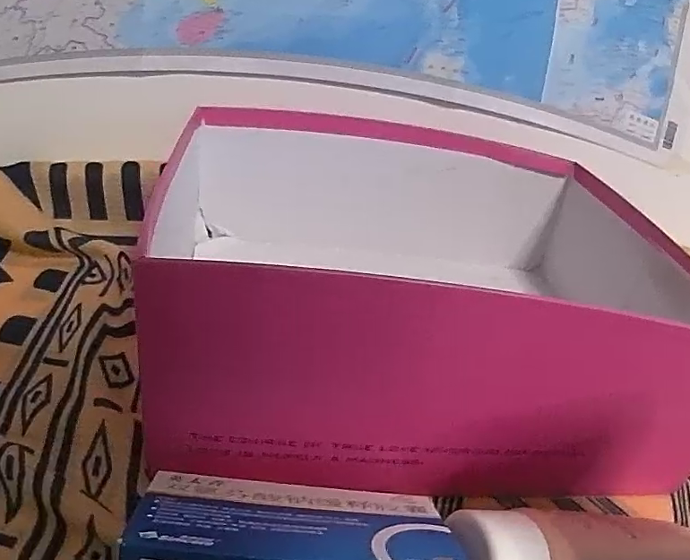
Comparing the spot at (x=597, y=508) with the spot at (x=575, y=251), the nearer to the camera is the spot at (x=597, y=508).
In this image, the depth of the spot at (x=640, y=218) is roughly 33.6 centimetres.
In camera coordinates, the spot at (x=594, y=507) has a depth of 24.3 centimetres.
